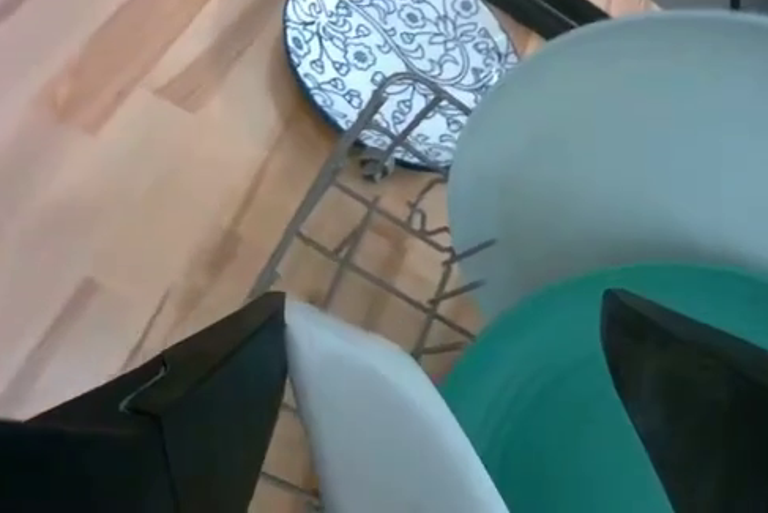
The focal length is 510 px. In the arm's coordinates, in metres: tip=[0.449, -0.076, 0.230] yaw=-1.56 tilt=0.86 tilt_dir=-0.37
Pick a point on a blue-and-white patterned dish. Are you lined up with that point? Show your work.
Blue-and-white patterned dish: at (382, 16)
Going straight down, the gripper lands at: (276, 403)
Offset right in the picture ≈ 0.049 m
Offset up in the picture ≈ 0.312 m
Picture right, in the arm's axes = (cos(yaw), sin(yaw)) = (cos(-1.56), sin(-1.56)) = (0.011, -1.000)
Picture up, in the arm's axes = (-sin(yaw), cos(yaw)) = (1.000, 0.011)
Move = offset right × picture right + offset up × picture up = 0.049 × (0.011, -1.000) + 0.312 × (1.000, 0.011) = (0.313, -0.046) m
New position = tip + move = (0.449, -0.076) + (0.313, -0.046) = (0.762, -0.122) m
Length of the move = √(0.313² + (-0.046)²) = 0.316 m
Lined up (within 0.02 m)? 0.316 ≥ 0.02, so no
